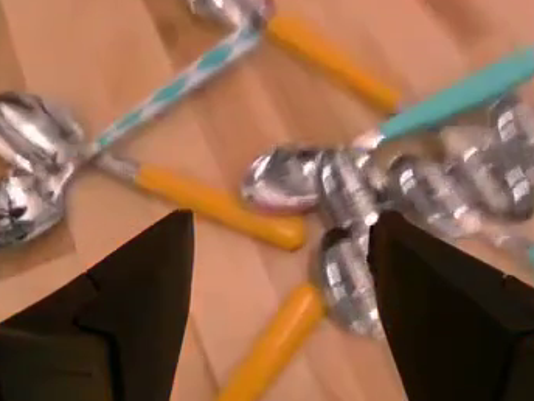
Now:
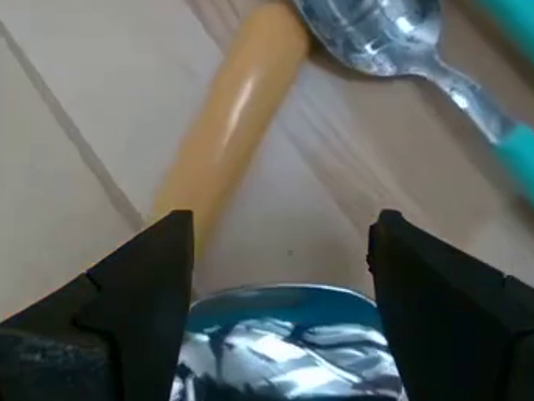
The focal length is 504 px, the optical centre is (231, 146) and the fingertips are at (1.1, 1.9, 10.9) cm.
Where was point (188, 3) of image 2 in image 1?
[267, 273]
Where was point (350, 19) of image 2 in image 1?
[349, 305]
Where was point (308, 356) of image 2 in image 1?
out of view
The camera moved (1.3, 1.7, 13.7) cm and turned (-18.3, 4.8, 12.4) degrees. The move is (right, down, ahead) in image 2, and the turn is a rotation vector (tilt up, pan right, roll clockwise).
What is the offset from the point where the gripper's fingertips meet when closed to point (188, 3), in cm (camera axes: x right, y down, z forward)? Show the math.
In image 1: (267, 273)
Lens distortion: small
Corrected for the turn = (267, 273) rotated by (18.3, -4.8, -12.4) degrees = (233, 105)
Shift in y = 105 - 3 = 102 px
Pixels from centre = 105 - 146 = -41 px
Depth = (focal length * move down - pixels from centre * move ahead) / shift = (504 * 1.7 - (-41) * 13.7) / 102 = (856.8 - (-561.7)) / 102 = 1418.5 / 102 = 13.9 cm
Right of the camera = (x - centre x) * depth / focal length = (188 - 231) * 13.9 / 504 = -1.2 cm
Down from the camera = (y - centre y) * depth / focal length = (3 - 146) * 13.9 / 504 = -3.9 cm
From the fingertips = (right, down, depth) - fingertips = (-1.2, -3.9, 13.9) - (1.1, 1.9, 10.9) = (-2.3, -5.8, 3.0) cm
Between the fingers? no
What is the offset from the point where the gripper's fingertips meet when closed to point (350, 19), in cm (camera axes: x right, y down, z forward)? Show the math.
In image 1: (349, 305)
Lens distortion: small
Corrected for the turn = (349, 305) rotated by (18.3, -4.8, -12.4) degrees = (314, 116)
Shift in y = 116 - 19 = 97 px
Pixels from centre = 116 - 146 = -30 px
Depth = (focal length * move down - pixels from centre * move ahead) / shift = (504 * 1.7 - (-30) * 13.7) / 97 = (856.8 - (-411)) / 97 = 1267.8 / 97 = 13.1 cm
Right of the camera = (x - centre x) * depth / focal length = (350 - 231) * 13.1 / 504 = 3.1 cm
Down from the camera = (y - centre y) * depth / focal length = (19 - 146) * 13.1 / 504 = -3.3 cm
From the fingertips = (right, down, depth) - fingertips = (3.1, -3.3, 13.1) - (1.1, 1.9, 10.9) = (2.0, -5.2, 2.2) cm
Between the fingers? no
